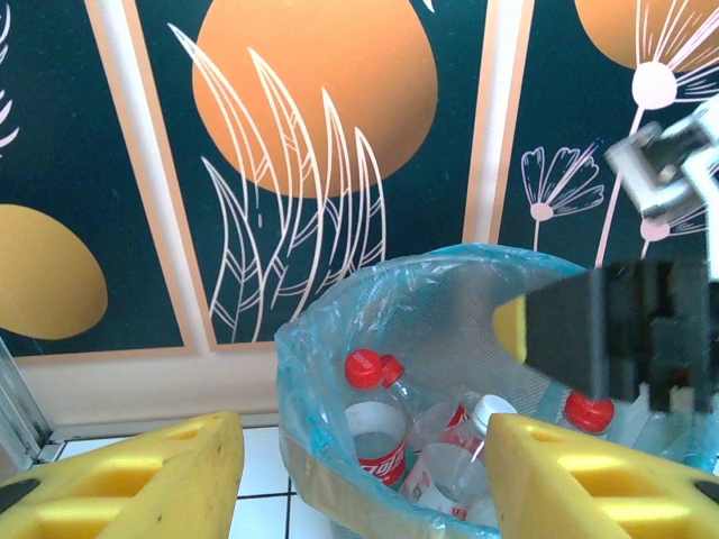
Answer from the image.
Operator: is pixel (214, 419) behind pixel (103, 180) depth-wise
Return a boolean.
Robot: False
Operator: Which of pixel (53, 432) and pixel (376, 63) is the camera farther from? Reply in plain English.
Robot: Probably pixel (53, 432).
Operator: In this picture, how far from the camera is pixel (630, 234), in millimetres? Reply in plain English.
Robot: Estimated at 531 mm.
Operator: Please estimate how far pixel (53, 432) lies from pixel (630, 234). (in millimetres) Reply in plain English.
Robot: Somewhere around 809 mm.
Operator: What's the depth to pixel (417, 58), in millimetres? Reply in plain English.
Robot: About 415 mm from the camera.
